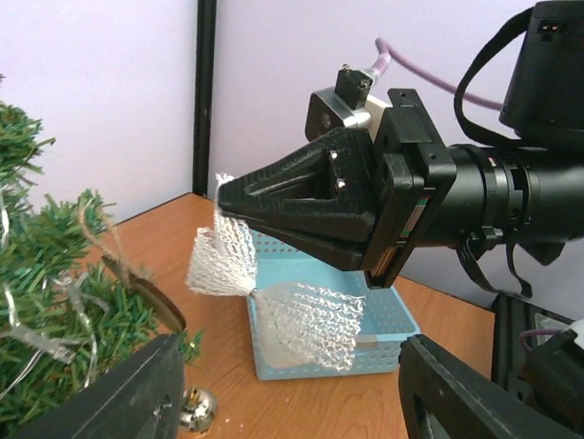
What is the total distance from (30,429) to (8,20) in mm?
635

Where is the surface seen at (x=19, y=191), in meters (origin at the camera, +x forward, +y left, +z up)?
(0.169, 0.126, 0.013)

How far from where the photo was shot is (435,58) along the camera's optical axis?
630 mm

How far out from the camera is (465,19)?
1.933ft

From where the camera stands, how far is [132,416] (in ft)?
0.243

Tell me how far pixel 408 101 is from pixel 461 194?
0.173 feet

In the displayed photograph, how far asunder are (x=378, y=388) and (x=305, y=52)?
613 mm

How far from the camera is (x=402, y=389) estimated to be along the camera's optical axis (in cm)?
9.5

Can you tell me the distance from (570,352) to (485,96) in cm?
40.8

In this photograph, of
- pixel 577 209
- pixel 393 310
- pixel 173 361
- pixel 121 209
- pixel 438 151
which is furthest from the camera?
pixel 121 209

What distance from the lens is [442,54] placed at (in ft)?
2.044

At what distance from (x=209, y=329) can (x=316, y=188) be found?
38.7 cm

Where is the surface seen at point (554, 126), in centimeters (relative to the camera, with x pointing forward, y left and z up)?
(18.0, -12.7, 4.5)

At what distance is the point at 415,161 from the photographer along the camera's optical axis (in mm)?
162

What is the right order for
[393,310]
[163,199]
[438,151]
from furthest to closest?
[163,199], [393,310], [438,151]

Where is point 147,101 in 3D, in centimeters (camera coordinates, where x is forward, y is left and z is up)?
(74.9, 29.2, 23.9)

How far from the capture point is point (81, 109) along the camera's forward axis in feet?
2.060

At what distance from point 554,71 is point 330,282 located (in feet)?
1.736

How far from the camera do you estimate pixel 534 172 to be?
0.623ft

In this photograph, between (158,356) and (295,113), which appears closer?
(158,356)

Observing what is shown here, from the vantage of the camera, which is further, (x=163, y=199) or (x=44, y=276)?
(x=163, y=199)

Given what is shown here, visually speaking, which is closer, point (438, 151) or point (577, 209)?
point (438, 151)

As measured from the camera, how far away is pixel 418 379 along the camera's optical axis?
8.9cm
